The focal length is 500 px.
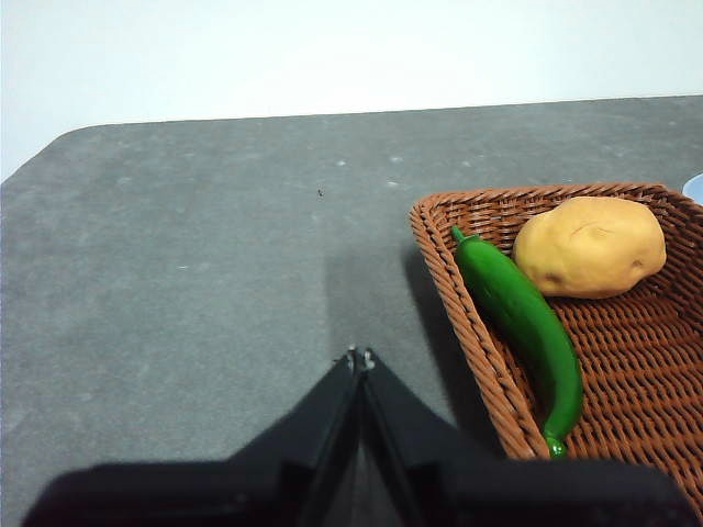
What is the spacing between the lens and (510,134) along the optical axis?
653mm

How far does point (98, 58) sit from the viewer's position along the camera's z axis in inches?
26.11

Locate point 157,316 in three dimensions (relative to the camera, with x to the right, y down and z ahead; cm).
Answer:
(-13.9, 3.6, 34.3)

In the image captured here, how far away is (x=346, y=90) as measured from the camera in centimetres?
73.1

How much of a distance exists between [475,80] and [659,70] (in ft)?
0.98

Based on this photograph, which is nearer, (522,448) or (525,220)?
(522,448)

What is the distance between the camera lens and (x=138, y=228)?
0.45 m

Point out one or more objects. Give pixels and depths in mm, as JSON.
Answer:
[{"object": "wicker basket", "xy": [460, 295], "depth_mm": 254}, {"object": "potato", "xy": [590, 246], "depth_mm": 296}, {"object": "green pepper", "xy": [527, 329], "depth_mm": 278}]

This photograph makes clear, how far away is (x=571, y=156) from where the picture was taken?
1.920 feet

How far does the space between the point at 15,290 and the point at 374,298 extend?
10.41 inches

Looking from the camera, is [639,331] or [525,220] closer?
[639,331]

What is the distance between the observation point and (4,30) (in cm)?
62.8

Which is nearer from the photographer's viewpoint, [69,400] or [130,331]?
[69,400]

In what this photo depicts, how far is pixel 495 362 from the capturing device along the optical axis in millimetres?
214

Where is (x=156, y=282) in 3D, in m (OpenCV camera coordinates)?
(-0.153, 0.014, 0.377)

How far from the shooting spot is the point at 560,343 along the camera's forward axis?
0.26m

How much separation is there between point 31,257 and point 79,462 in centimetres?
23.2

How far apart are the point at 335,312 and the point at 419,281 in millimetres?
71
